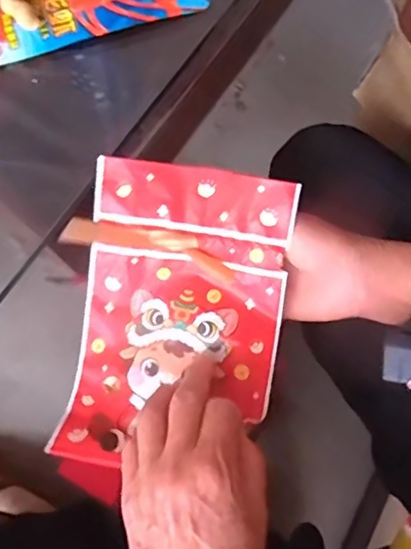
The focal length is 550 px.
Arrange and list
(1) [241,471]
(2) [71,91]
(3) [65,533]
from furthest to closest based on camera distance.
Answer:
(2) [71,91] > (3) [65,533] > (1) [241,471]

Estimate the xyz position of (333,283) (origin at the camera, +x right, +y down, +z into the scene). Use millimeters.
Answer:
(92, 6, 396)

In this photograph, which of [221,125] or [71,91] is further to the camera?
[221,125]

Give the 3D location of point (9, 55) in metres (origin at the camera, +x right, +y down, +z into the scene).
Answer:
(-0.155, -0.173, 0.423)

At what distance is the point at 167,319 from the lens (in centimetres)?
41.8

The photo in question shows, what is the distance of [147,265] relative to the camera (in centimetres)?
41.6

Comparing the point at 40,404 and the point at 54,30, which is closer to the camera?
the point at 54,30

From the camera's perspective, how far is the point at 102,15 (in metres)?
0.422

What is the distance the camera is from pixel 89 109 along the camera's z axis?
2.397 ft

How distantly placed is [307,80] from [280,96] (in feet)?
0.187

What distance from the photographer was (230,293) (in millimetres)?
414

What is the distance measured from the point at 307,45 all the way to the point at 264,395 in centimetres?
72.1

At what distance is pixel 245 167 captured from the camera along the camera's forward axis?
959mm

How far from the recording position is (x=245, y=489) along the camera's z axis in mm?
329

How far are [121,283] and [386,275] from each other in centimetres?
19.2

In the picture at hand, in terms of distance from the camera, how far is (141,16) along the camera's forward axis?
16.64 inches

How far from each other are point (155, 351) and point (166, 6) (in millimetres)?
273

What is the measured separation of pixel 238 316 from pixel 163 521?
0.147 m

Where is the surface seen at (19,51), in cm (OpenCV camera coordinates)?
(-14.7, -17.6, 42.3)

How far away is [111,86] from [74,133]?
0.086 meters

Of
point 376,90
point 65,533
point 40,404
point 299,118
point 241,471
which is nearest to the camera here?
point 241,471

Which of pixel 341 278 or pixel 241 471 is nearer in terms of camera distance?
pixel 241 471

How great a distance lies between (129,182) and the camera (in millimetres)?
396
